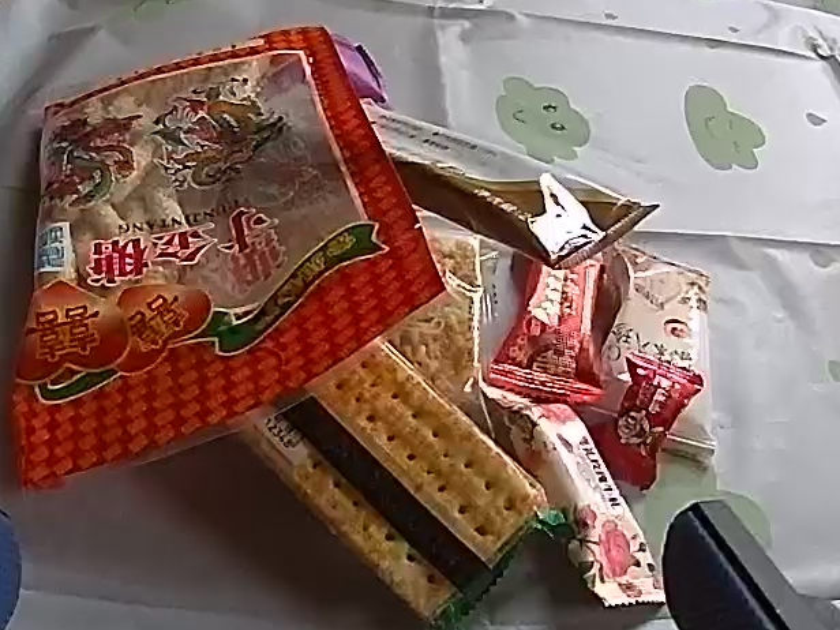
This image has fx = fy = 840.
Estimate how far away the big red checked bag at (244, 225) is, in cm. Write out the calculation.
True size ~ 12.4 cm
Opposite edges: (28, 306), (394, 170)
Size in the image = sqrt((394 - 28)**2 + (306 - 170)**2) = 390 px
Depth = focal length * true size / size in the image = 840 * 12.4 / 390 = 26.7 cm
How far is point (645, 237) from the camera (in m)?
0.333
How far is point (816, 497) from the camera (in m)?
0.244
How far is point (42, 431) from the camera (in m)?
0.234
